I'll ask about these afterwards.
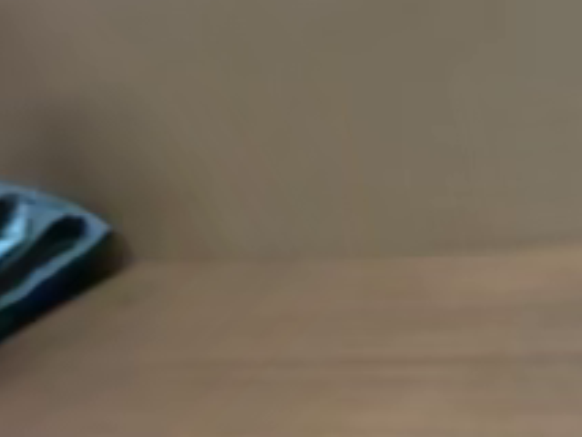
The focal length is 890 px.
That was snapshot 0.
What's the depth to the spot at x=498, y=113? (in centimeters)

62.5

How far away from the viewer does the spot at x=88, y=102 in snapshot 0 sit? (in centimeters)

80.1

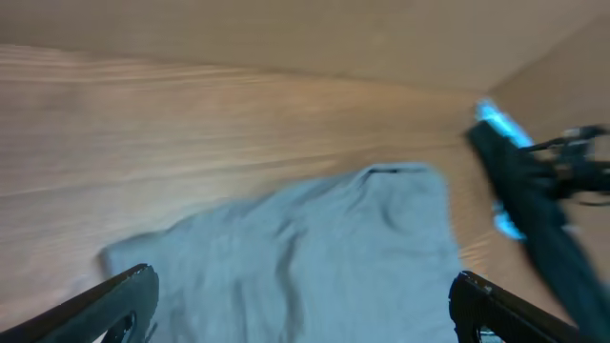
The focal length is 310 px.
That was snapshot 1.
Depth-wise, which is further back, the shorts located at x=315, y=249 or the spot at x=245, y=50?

spot at x=245, y=50

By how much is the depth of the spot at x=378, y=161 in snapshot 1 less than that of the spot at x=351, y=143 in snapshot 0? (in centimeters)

15.2

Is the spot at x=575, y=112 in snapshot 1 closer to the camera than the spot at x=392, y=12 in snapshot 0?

No

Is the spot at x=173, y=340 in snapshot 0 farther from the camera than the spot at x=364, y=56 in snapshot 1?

Yes

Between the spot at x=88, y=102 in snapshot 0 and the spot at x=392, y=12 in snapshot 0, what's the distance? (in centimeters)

29.4

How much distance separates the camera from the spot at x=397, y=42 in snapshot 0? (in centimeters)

63.8

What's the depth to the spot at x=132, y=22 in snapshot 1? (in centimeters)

33.6

